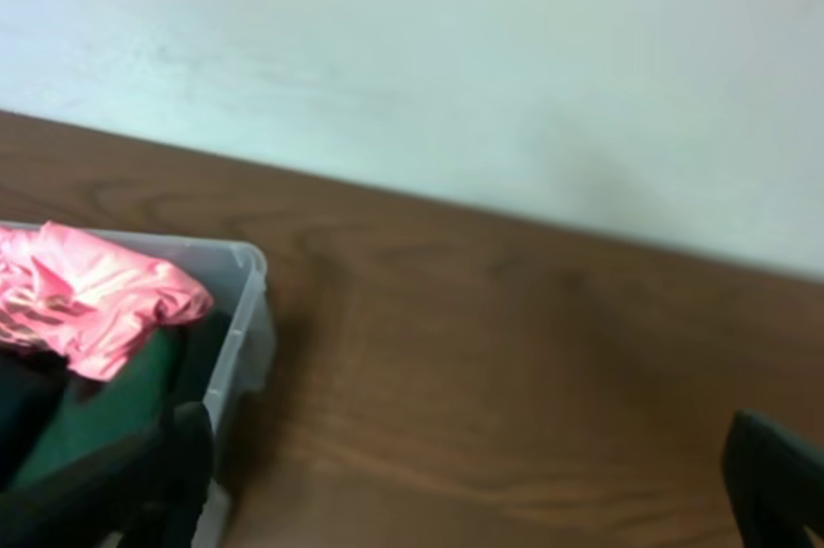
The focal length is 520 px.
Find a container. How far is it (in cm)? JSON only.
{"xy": [225, 263], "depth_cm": 46.9}
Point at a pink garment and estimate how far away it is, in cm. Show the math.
Position in the image: (74, 295)
Edge pixels: (68, 360), (102, 239)
Span in pixels = √((102 - 68)² + (360 - 239)²) = 126 px
Physical span ≈ 10.5 cm
Depth = focal length × physical span / span in pixels = 520 × 10.5 / 126 = 43.3 cm
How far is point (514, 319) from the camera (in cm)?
59.1
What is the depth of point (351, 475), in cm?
48.5
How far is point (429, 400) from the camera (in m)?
0.531
